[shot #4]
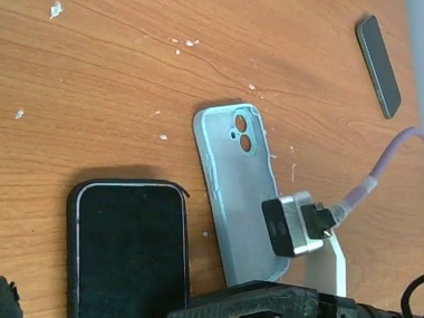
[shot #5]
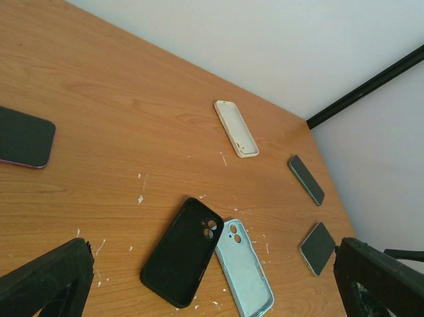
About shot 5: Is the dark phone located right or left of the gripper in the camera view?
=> left
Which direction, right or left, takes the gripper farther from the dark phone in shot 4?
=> right
